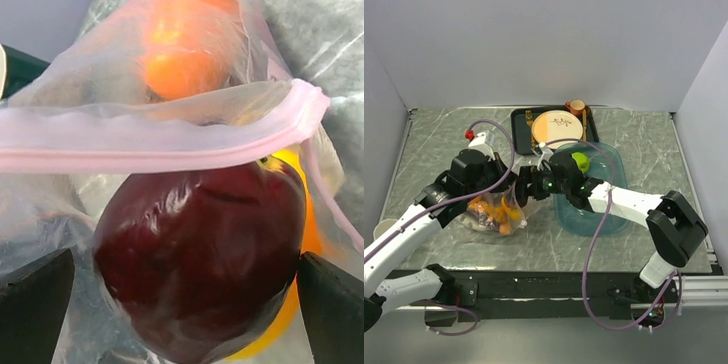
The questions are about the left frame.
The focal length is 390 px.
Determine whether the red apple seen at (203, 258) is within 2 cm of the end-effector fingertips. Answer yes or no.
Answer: no
